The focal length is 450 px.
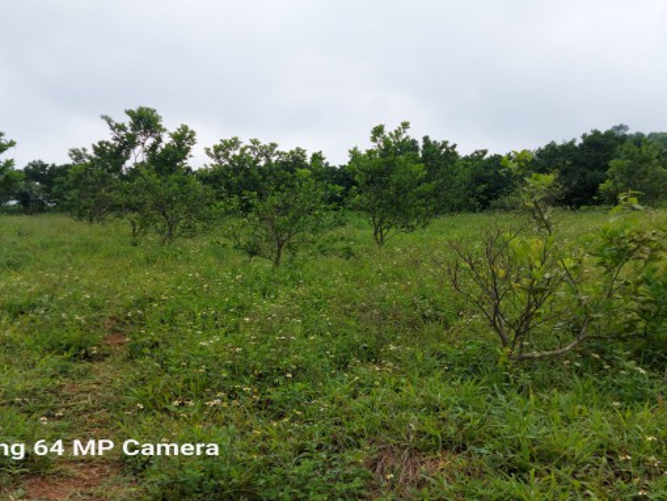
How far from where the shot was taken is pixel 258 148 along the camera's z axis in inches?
806

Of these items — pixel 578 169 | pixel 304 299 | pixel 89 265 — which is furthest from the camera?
pixel 578 169

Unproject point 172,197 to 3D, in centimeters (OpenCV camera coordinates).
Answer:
(-429, -142, 1209)

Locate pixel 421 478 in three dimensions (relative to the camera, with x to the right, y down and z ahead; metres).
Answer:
(0.51, 1.31, 2.63)

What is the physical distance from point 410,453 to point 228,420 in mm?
1307

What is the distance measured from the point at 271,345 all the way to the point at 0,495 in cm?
219

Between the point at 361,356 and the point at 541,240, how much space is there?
1867mm

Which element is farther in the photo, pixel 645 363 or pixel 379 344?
pixel 379 344

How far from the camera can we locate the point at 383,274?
24.1 ft

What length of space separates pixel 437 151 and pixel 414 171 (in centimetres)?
1198

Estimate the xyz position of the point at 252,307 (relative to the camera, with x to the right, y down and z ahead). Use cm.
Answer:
(-99, 69, 555)

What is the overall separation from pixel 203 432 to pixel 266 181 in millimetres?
14401

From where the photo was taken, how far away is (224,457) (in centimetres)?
271

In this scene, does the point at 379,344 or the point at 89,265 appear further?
the point at 89,265

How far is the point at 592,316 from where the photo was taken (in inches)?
139

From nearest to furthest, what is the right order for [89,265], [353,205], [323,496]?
1. [323,496]
2. [89,265]
3. [353,205]

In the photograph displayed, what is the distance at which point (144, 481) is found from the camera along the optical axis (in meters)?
2.60

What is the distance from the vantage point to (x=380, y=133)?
11.8m

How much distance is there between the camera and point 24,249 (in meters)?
10.3

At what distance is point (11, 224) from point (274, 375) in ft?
57.6

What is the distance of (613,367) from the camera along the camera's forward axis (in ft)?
11.8

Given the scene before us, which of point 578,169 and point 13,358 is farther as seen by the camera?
point 578,169

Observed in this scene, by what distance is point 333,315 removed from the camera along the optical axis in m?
5.26
